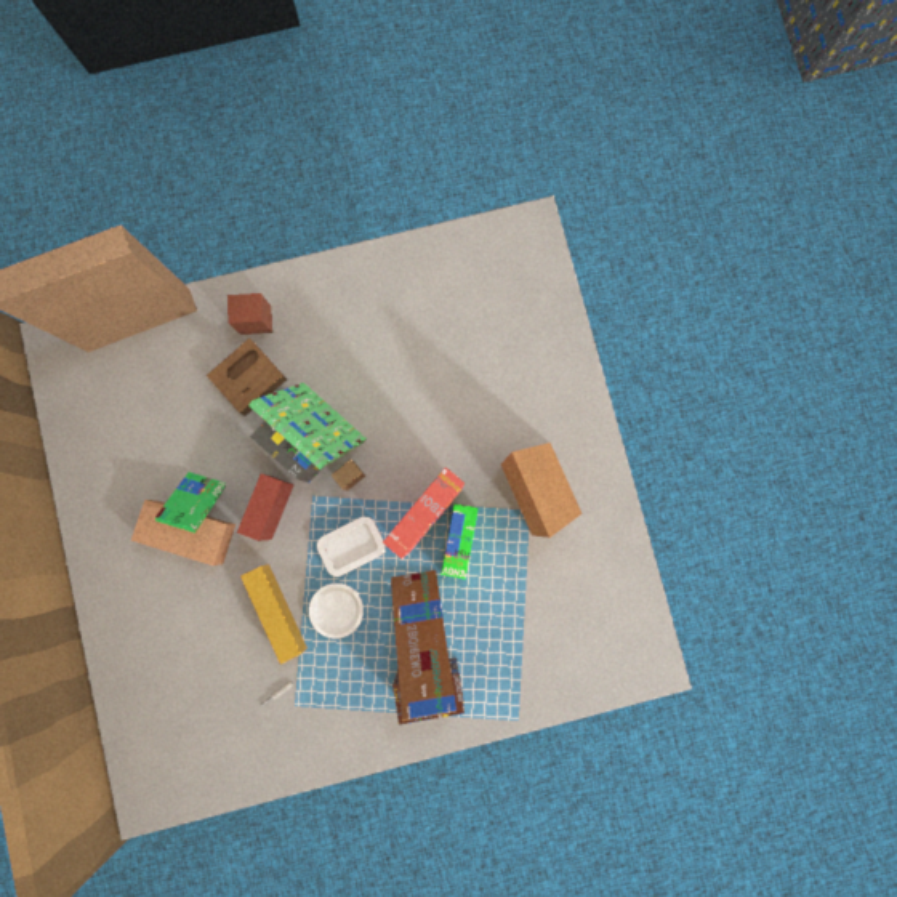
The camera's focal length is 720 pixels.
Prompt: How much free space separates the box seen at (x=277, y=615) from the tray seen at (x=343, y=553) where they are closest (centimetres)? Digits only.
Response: 6.8

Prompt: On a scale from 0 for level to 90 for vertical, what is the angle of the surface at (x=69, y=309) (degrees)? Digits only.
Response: 90

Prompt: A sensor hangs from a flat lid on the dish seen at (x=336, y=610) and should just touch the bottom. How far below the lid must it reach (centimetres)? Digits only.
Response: 1.4

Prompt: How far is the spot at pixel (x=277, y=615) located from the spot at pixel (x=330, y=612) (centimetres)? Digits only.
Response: 7.3

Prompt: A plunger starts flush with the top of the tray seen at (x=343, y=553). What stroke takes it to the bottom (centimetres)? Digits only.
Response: 1.1

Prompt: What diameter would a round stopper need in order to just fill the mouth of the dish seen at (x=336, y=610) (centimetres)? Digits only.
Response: 6.0

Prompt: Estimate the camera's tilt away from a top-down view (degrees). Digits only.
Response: 6

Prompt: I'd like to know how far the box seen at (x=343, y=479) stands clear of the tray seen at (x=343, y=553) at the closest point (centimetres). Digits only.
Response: 4.0

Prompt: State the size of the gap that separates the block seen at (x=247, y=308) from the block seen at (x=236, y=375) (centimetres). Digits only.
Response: 1.2

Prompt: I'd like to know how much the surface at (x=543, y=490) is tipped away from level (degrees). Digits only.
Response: 65

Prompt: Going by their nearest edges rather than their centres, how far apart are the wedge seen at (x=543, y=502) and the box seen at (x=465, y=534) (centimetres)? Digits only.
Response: 5.2

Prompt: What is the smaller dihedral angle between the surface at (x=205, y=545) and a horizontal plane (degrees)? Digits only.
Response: 0

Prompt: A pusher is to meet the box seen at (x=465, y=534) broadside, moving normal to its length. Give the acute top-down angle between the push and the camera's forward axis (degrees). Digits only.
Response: 80

